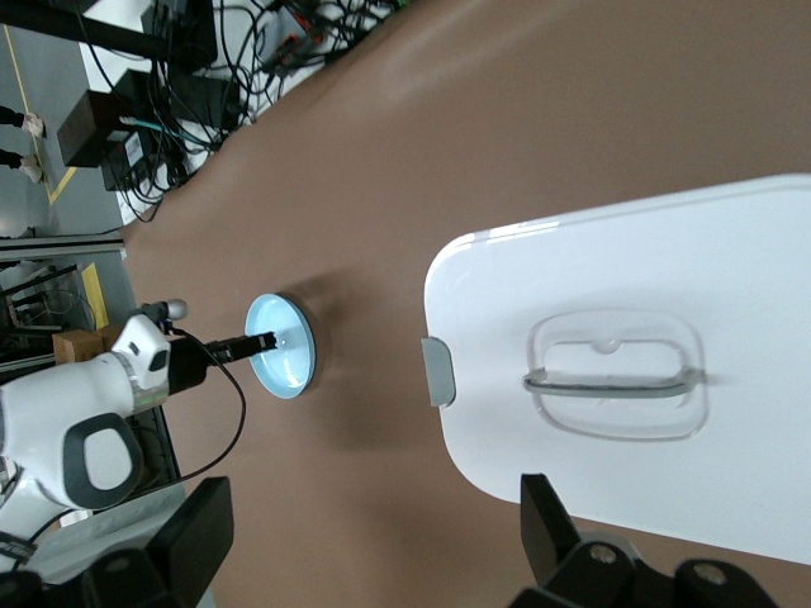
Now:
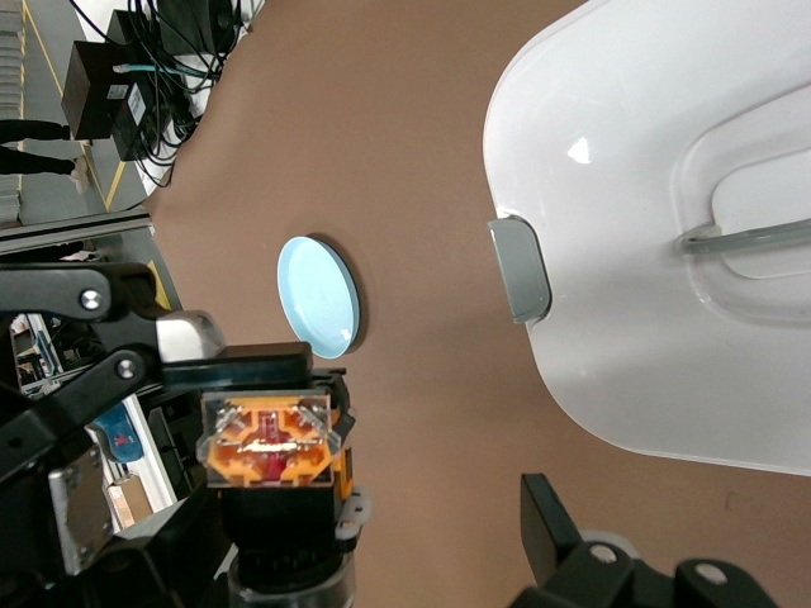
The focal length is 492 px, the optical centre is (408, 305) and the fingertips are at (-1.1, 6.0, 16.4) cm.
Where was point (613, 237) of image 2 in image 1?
[493, 365]
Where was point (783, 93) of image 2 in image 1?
[591, 309]
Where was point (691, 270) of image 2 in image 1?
[530, 393]
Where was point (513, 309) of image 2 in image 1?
[432, 396]
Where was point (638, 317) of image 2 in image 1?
[502, 414]
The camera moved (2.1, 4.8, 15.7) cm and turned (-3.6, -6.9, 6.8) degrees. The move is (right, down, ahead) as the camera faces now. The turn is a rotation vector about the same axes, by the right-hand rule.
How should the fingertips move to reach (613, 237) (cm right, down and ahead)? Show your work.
Same point in image 1: (493, 365)
Lens distortion: small
With the camera's turn undone = (493, 365) rotated by (3.6, 6.9, -6.8) degrees = (560, 321)
Disparity in y = 321 - 237 = 84 px
Pixels from centre = 321 - 305 = 16 px
Depth = (focal length × move down - pixels from centre × move ahead) / disparity = (492 × 4.8 - 16 × 15.7) / 84 = (2361.6 - 251.2) / 84 = 2110.4 / 84 = 25.1 cm
Right of the camera = (x - centre x) × depth / focal length = (613 - 408) × 25.1 / 492 = 10.5 cm
Down from the camera = (y - centre y) × depth / focal length = (237 - 305) × 25.1 / 492 = -3.5 cm
Offset = (right, down, depth) - fingertips = (10.5, -3.5, 25.1) - (-1.1, 6.0, 16.4) = (11.6, -9.5, 8.7) cm
Is that point where the fingertips would close? no
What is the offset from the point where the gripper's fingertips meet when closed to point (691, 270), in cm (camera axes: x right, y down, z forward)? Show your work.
Same point in image 1: (530, 393)
Lens distortion: small
With the camera's turn undone = (530, 393) rotated by (3.6, 6.9, -6.8) degrees = (602, 345)
Disparity in x = 602 - 691 = -89 px
Pixels from centre = 602 - 408 = 194 px
Depth = (focal length × move right - pixels from centre × move ahead) / disparity = (492 × 2.1 - 194 × 15.7) / (-89) = (1033.2 - 3045.8) / (-89) = -2012.6 / (-89) = 22.6 cm
Right of the camera ≈ 13.1 cm
Down from the camera ≈ -1.7 cm
Offset = (right, down, depth) - fingertips = (13.1, -1.7, 22.6) - (-1.1, 6.0, 16.4) = (14.2, -7.7, 6.2) cm
Is that point where the fingertips would close? no
